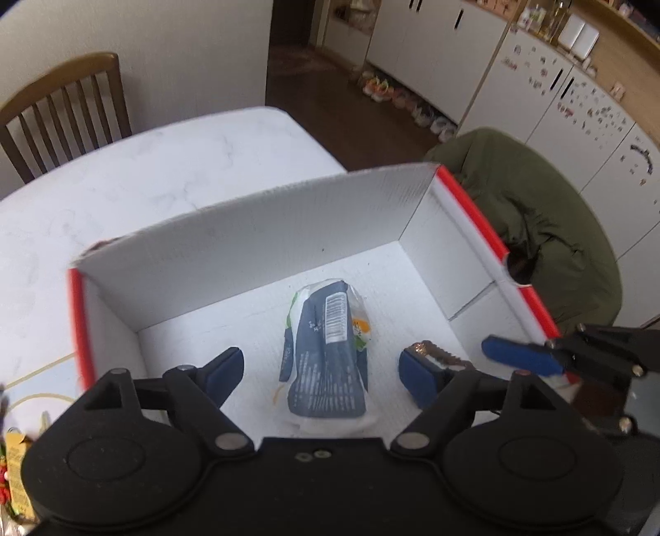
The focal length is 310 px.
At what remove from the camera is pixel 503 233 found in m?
0.53

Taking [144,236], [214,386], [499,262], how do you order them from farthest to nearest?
[499,262] → [144,236] → [214,386]

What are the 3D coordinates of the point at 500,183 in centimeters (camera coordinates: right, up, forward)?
(34.5, 19.2, 51.0)

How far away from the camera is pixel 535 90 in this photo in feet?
3.49

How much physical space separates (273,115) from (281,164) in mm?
117

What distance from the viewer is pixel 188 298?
23.0cm

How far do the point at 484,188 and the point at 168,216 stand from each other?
0.55 meters

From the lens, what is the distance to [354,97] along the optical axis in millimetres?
1918

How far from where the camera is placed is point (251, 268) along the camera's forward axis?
0.24 metres

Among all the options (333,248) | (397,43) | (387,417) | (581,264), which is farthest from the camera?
(397,43)

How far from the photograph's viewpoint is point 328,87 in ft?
6.37

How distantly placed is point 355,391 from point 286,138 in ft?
1.10

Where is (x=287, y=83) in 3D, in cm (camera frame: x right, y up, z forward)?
(-26.6, 143.6, 188.5)

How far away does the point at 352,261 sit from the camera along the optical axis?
297 mm

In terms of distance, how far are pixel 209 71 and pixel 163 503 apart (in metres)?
1.21

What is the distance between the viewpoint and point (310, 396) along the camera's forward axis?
7.78 inches

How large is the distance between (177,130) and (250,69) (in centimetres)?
84.2

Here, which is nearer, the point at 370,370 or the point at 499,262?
the point at 499,262

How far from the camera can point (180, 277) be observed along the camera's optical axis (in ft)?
0.67

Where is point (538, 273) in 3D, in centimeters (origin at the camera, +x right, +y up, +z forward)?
(40.7, 1.6, 48.2)

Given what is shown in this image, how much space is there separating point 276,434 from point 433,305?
188 mm

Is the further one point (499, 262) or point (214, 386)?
point (499, 262)
